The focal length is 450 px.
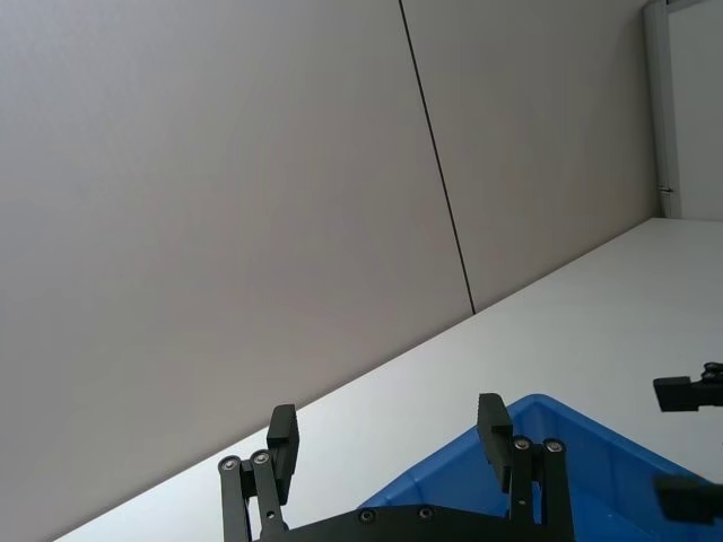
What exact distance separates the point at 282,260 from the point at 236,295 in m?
0.065

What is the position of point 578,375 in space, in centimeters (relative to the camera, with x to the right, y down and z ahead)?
(22.4, 11.6, 46.1)

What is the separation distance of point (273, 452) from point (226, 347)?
0.348 metres

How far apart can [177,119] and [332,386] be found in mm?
353

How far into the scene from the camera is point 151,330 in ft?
1.498

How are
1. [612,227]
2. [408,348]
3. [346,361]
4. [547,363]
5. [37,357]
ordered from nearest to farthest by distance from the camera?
[37,357] < [547,363] < [346,361] < [408,348] < [612,227]

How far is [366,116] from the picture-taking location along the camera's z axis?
1.739ft

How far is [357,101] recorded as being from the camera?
20.56 inches

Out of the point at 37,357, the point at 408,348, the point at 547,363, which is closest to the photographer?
the point at 37,357

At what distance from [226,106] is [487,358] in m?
0.409

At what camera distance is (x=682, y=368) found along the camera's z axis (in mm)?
427

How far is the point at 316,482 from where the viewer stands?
1.384ft

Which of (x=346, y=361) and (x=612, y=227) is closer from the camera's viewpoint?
(x=346, y=361)

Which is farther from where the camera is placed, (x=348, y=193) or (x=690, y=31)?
(x=690, y=31)

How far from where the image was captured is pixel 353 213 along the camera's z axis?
542 mm

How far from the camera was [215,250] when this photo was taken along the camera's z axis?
1.571ft

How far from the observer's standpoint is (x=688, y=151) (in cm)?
67.5

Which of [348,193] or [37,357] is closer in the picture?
[37,357]

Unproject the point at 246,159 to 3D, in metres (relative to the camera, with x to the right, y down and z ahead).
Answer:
(-0.126, -0.113, 0.479)

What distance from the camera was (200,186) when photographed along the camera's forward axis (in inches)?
18.27

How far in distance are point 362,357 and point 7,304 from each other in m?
0.375

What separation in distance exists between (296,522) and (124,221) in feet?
1.068

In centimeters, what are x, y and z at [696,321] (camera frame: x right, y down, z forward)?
(36.9, 6.3, 48.8)
